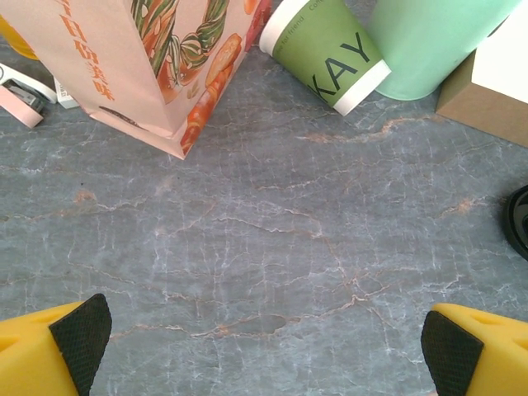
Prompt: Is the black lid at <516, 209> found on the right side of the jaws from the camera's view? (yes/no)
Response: yes

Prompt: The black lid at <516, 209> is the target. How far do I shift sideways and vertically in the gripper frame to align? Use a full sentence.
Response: The sideways and vertical offset from the gripper's axis to the black lid at <516, 209> is 24.5 centimeters right and 7.4 centimeters down.

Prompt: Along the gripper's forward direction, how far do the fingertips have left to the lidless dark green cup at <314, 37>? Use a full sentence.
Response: The fingertips would draw level with the lidless dark green cup at <314, 37> after a forward move of 25.5 centimeters.

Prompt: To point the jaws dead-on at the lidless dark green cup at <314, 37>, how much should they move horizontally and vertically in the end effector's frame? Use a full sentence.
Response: To center the lidless dark green cup at <314, 37> on the tool axis, the gripper moves 4.4 centimeters right and 7.6 centimeters up.

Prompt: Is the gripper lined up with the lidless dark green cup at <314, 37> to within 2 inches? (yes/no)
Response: no

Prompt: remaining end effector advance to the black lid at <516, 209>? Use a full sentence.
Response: The black lid at <516, 209> lies ahead of the gripper tips, along the gripper axis, by 21.1 centimeters.

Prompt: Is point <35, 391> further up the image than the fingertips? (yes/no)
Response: No.

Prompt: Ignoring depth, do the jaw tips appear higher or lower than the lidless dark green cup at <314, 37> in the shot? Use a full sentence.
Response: The jaw tips are lower in the shot.

